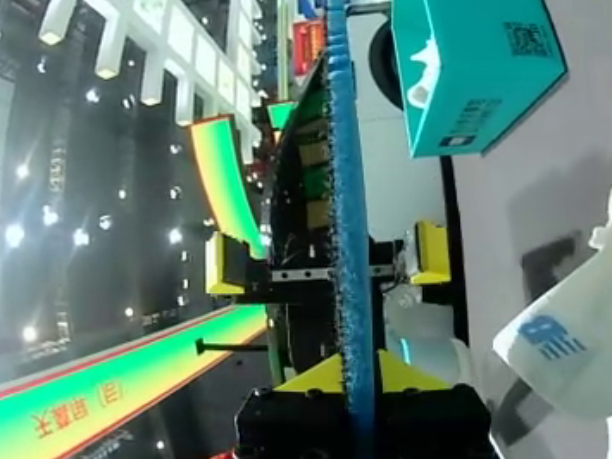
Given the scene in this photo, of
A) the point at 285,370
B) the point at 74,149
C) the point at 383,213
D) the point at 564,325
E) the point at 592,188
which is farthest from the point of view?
the point at 74,149

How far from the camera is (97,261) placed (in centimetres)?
538.4

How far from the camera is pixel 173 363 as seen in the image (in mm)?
6354

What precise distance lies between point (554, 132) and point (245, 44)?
27.965 feet

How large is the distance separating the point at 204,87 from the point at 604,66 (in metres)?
8.191

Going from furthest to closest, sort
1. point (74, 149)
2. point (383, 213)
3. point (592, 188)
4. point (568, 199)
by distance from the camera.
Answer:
1. point (74, 149)
2. point (383, 213)
3. point (568, 199)
4. point (592, 188)

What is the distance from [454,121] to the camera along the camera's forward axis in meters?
0.443

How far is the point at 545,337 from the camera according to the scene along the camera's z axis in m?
0.109

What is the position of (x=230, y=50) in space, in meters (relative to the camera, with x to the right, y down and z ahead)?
(-1.836, -3.985, 7.494)

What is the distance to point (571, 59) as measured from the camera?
259 mm

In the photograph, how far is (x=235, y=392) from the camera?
6728mm

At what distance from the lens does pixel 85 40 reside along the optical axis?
16.263 ft

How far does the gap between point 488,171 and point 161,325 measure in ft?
23.018

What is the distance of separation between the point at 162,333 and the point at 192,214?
2.499 meters

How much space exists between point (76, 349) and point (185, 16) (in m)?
6.835

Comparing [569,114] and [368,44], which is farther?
[368,44]

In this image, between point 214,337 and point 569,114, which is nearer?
point 569,114

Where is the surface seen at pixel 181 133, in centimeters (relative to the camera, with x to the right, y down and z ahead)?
(-264.8, -196.2, 720.8)

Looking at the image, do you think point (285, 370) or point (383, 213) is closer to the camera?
point (383, 213)

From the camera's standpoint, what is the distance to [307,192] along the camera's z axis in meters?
2.950

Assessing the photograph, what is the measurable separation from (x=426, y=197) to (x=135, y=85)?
19.910 ft

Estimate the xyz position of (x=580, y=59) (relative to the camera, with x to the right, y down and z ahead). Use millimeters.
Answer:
(251, -162, 244)

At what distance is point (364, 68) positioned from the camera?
2634 millimetres
